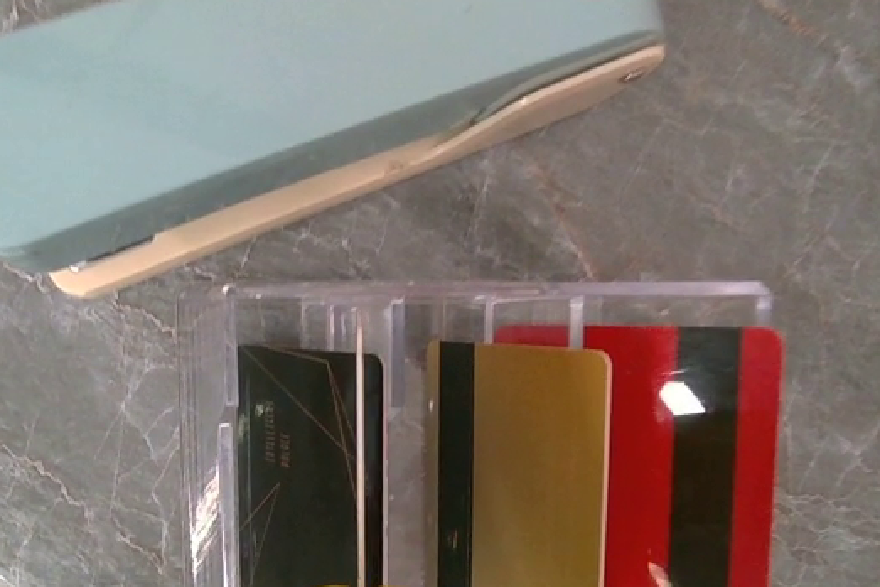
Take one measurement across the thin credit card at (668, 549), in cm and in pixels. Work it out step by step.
Real size ≈ 3.0 cm
Opposite edges: (607, 548), (769, 551)
Size in pixels = √((769 − 607)² + (551 − 548)²) = 162 px
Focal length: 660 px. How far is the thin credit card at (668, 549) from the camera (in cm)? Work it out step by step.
Distance from the camera = focal length × real size / size in pixels = 660 × 3.0 / 162 = 12.2 cm
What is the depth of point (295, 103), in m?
0.113
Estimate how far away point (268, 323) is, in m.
0.173
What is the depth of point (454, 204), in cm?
17.5
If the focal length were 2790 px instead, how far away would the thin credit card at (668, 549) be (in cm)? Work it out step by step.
Distance from the camera = focal length × real size / size in pixels = 2790 × 3.0 / 162 = 51.7 cm
